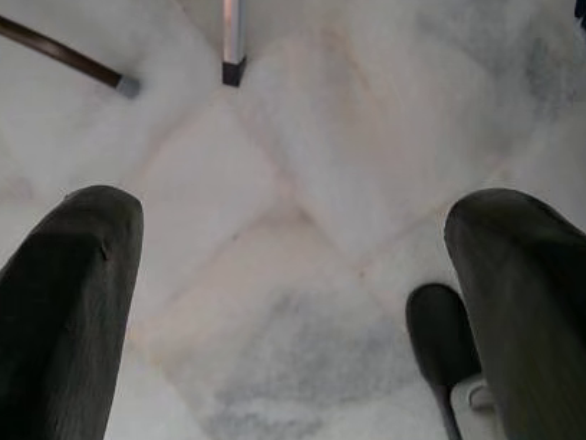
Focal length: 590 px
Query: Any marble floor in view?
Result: Yes.
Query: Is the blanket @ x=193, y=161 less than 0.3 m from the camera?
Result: I can't spot any blanket.
